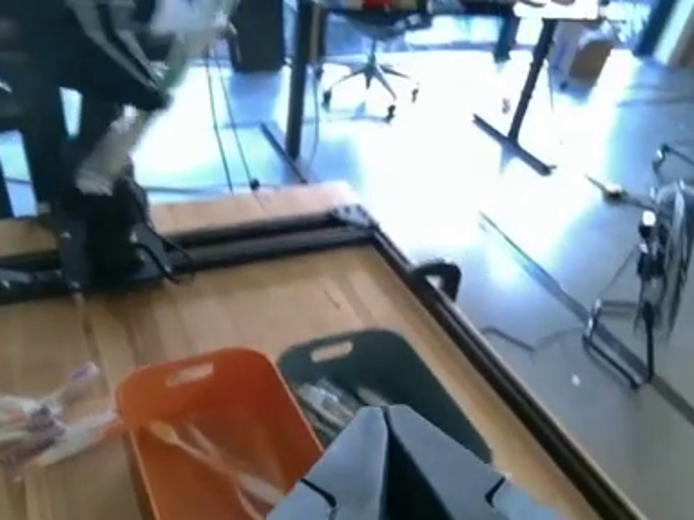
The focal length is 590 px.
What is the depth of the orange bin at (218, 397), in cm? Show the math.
Actual span ≈ 16.2 cm
Edges: (137, 472), (306, 424)
Span in pixels = √((306 − 137)² + (472 − 424)²) = 176 px
Distance = focal length × actual span ÷ span in pixels = 590 × 16.2 ÷ 176 = 54.3 cm
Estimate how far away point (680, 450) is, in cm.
179.4
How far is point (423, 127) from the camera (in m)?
3.475
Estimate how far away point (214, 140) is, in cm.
297.1
